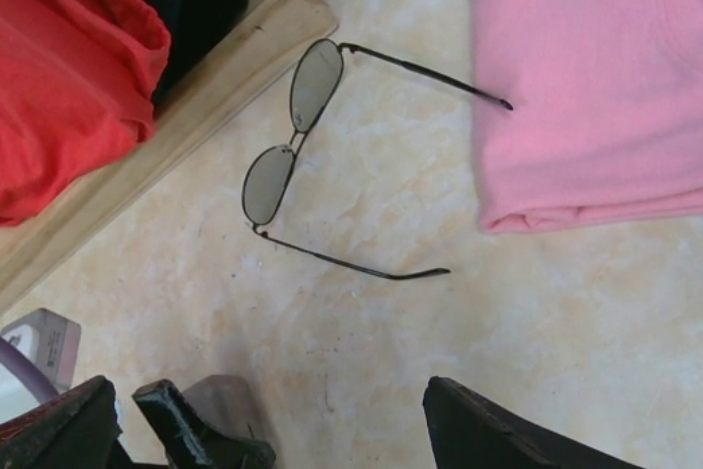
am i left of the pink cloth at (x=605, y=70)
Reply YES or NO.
YES

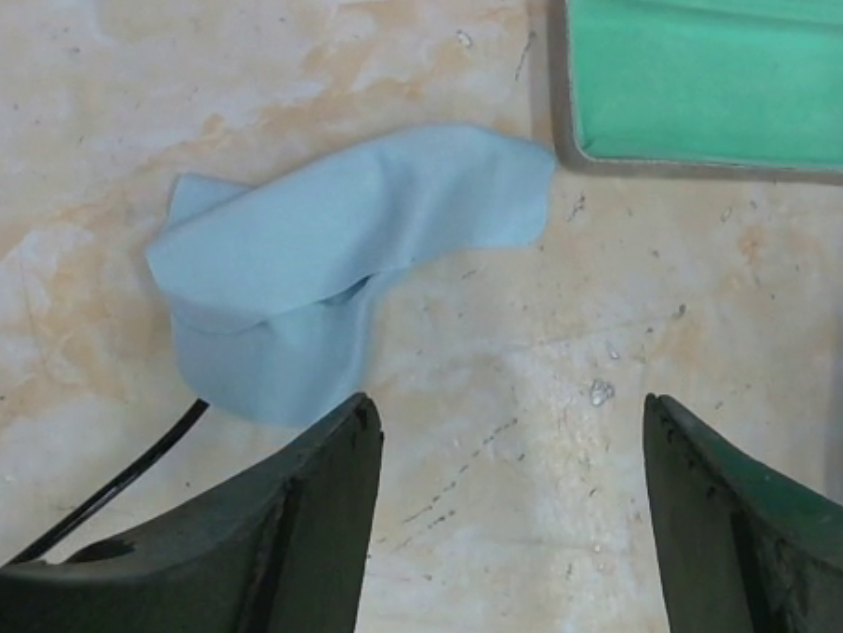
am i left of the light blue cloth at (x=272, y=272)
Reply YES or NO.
NO

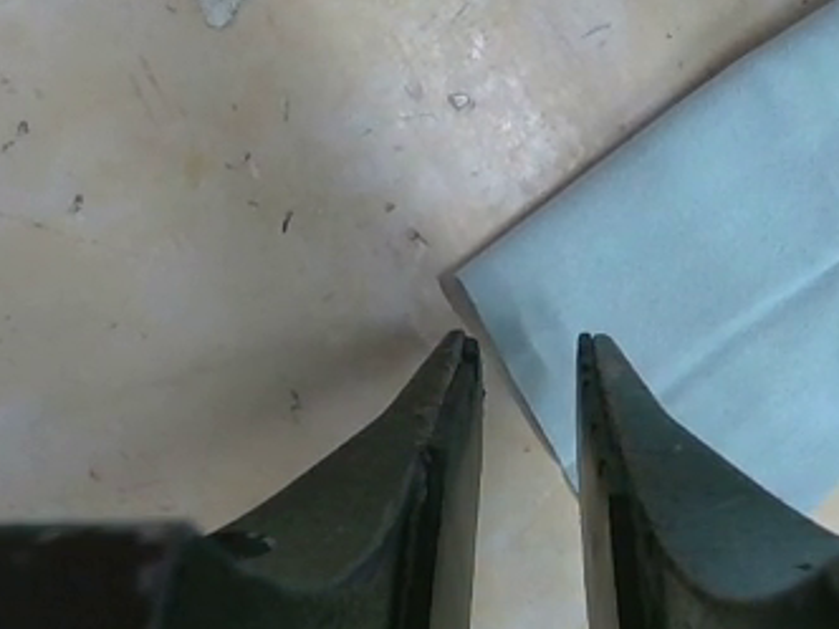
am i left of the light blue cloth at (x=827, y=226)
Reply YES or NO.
YES

